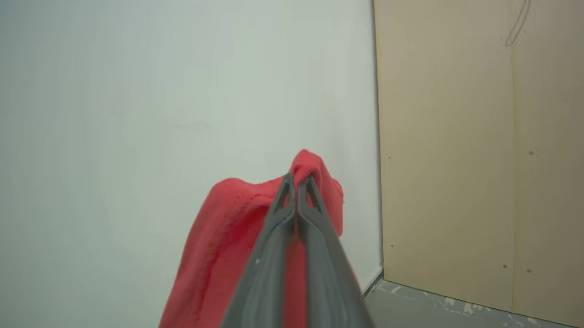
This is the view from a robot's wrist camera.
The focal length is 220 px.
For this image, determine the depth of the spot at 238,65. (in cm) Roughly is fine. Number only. 47
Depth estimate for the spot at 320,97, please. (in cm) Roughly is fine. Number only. 66
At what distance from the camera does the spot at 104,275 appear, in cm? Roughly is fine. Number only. 38
